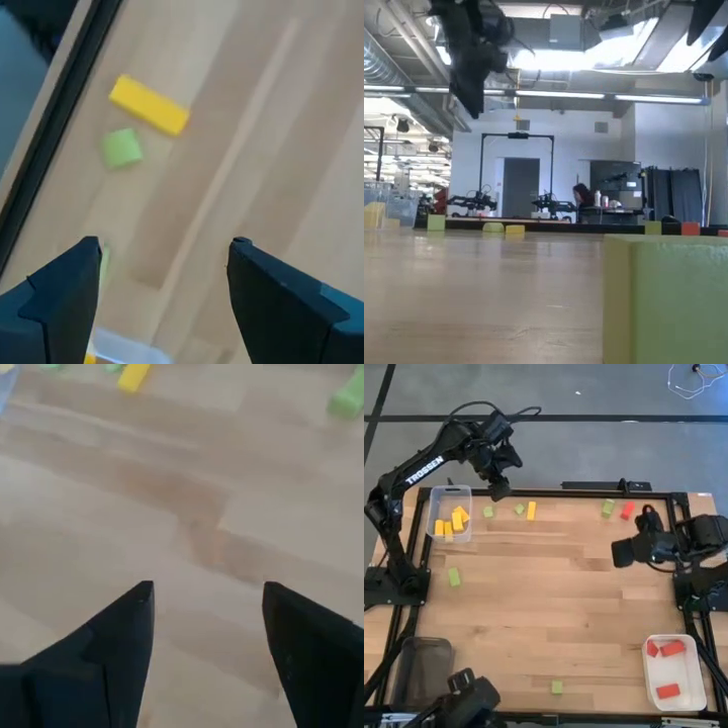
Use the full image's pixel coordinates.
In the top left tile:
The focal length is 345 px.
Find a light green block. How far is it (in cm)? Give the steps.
Location: (123, 148)
Endpoints: (103, 154), (139, 143)
Span in pixels = √((139 − 103)² + (154 − 143)²) = 38 px
Physical span ≈ 3.5 cm
Distance from the camera = focal length × physical span ÷ span in pixels = 345 × 3.5 ÷ 38 = 31.8 cm
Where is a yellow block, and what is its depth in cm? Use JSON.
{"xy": [150, 104], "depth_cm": 31.3}
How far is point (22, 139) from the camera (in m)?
0.320
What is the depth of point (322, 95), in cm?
31.9
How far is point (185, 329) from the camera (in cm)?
33.2
